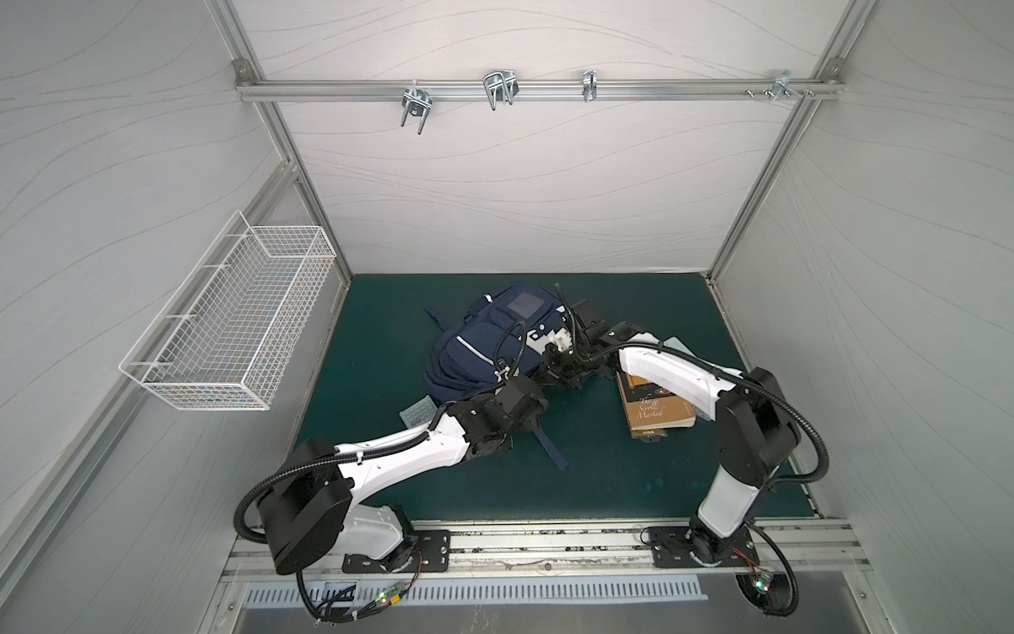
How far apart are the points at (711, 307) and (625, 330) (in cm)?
65.2
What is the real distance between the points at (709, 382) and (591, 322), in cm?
24.5
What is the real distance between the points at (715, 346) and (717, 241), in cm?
34.5
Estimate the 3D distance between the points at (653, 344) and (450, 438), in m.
0.35
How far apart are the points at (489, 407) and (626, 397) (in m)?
0.44
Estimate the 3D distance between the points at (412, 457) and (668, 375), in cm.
37.6
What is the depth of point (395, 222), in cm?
110.5
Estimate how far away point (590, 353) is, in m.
0.67
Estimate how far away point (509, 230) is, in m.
1.15
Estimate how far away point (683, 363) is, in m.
0.57
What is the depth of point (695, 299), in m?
1.20
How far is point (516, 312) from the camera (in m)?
1.09
